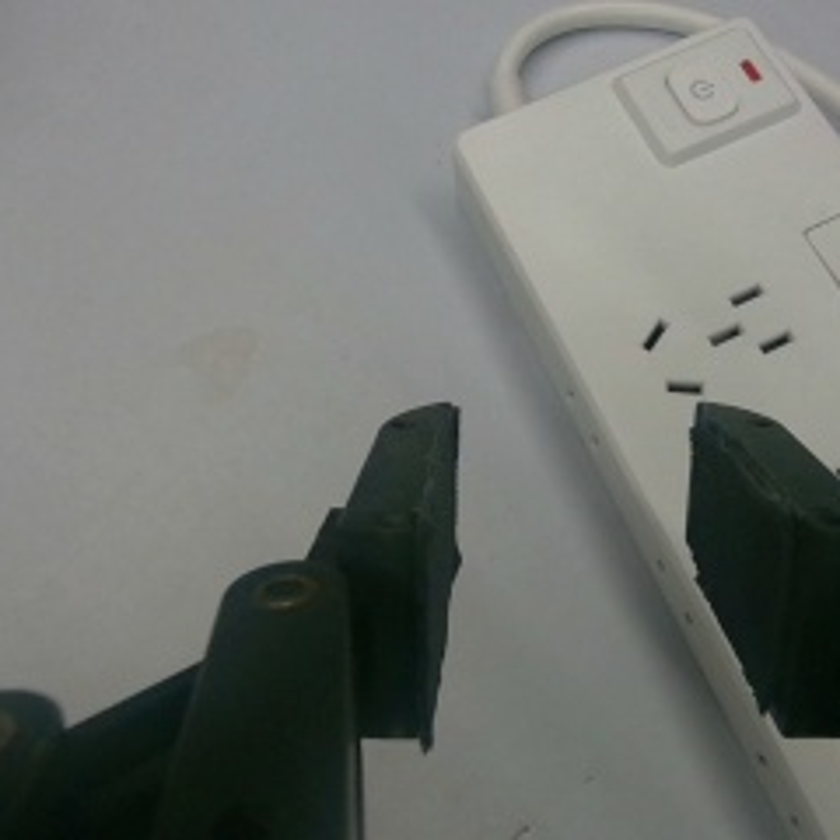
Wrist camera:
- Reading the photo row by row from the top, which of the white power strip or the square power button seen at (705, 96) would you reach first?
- The square power button
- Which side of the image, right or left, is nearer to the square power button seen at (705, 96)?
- Right
